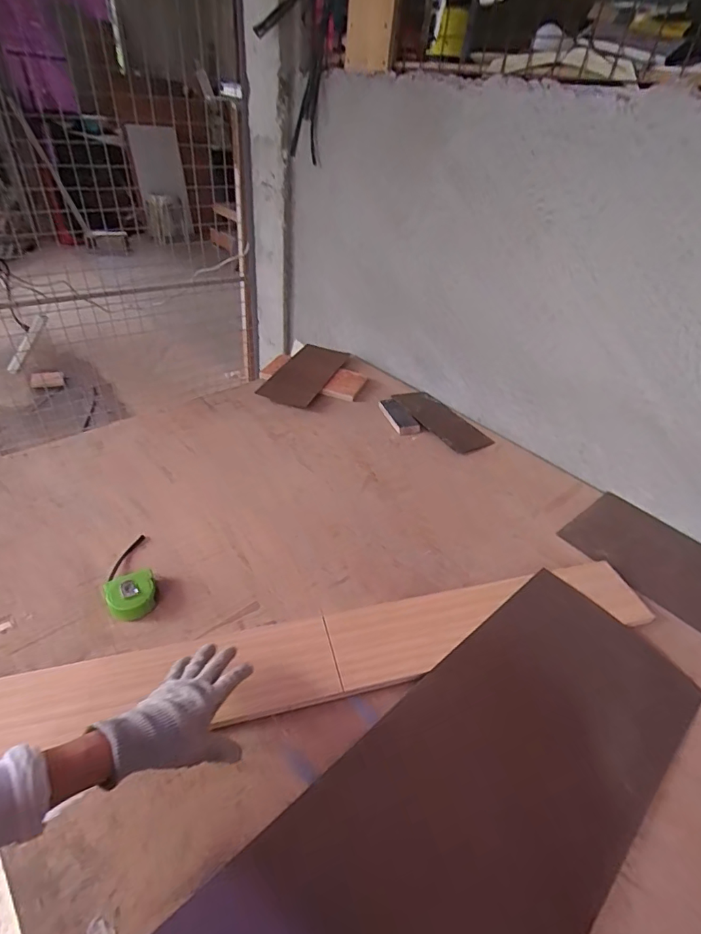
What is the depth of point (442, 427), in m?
1.310
